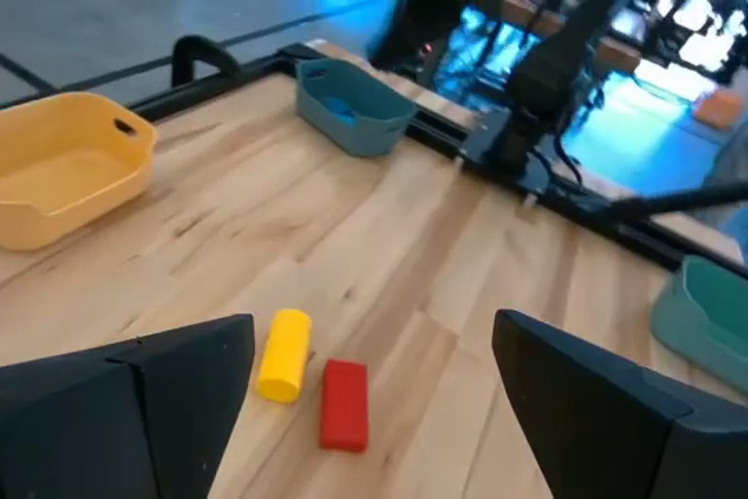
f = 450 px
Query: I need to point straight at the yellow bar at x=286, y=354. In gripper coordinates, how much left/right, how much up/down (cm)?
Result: left 4.2 cm, down 11.5 cm
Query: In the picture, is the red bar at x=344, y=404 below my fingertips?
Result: yes
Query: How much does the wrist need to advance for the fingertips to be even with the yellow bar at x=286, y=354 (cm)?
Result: approx. 17.1 cm
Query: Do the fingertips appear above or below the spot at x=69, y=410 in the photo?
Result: above
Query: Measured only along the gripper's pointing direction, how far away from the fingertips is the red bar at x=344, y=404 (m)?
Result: approx. 0.157 m
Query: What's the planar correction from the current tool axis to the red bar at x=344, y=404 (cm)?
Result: left 0.2 cm, down 14.6 cm
